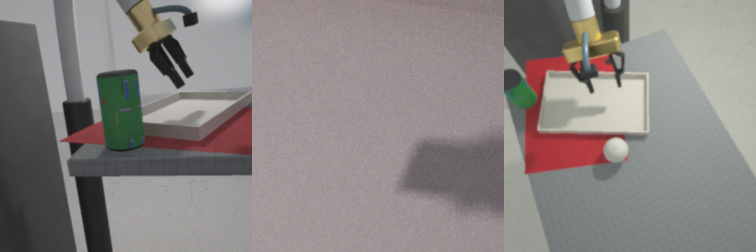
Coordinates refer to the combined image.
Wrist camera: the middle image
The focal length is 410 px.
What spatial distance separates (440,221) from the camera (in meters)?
0.175

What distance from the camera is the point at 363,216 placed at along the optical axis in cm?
18.1

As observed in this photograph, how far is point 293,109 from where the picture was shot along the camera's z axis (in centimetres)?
19.3

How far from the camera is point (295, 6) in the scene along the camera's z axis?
20.0cm

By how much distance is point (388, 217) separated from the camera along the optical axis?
0.179 metres

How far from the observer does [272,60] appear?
198mm
